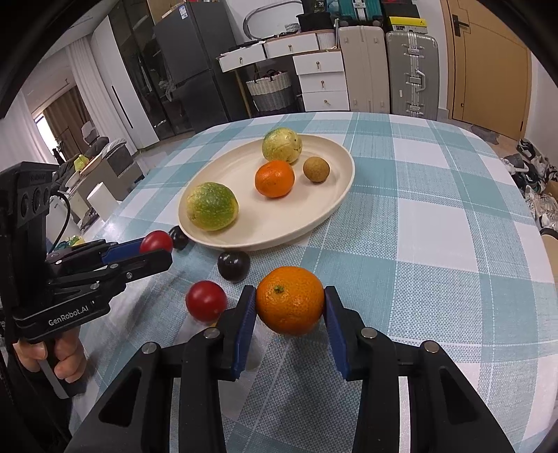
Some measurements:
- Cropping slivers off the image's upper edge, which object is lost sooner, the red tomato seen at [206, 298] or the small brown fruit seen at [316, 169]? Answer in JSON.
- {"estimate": "the small brown fruit"}
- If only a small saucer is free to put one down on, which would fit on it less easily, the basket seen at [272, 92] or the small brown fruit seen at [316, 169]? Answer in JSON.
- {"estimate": "the basket"}
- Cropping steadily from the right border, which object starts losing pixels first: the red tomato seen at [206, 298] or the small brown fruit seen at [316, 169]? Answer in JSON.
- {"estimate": "the small brown fruit"}
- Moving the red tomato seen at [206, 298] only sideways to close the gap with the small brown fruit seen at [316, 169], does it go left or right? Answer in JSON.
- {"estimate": "right"}
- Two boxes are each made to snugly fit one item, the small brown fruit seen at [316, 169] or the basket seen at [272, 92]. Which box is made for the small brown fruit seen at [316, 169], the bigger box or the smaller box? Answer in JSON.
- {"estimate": "the smaller box"}
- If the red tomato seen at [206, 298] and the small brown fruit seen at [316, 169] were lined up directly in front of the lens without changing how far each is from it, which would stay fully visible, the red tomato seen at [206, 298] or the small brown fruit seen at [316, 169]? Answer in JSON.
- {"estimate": "the red tomato"}
